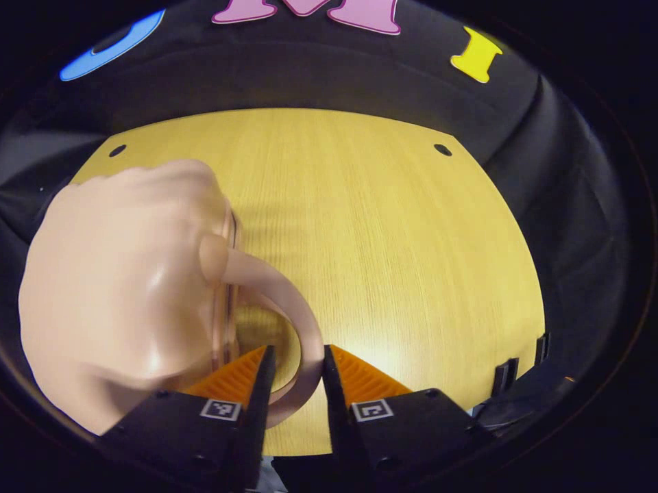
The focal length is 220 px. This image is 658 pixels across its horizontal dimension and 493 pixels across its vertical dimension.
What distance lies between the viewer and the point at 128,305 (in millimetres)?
72

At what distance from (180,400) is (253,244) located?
225 millimetres

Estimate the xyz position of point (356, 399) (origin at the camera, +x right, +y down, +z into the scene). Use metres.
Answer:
(0.014, 0.069, 0.067)

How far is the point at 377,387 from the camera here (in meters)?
0.075

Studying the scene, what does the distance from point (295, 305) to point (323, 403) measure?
6.12 inches

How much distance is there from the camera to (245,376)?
7.8 cm

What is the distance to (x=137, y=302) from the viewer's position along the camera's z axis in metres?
0.075

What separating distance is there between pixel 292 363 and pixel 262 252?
0.149 m

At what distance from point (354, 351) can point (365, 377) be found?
14.3 cm

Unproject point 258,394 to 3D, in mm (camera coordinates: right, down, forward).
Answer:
(-25, 67, 65)

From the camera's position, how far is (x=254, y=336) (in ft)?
0.660

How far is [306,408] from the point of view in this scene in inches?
6.60

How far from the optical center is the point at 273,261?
250 millimetres

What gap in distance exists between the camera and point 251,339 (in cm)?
19.8

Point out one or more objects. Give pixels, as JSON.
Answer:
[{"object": "pink suitcase", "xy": [121, 287]}, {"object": "wooden table", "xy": [395, 239]}]
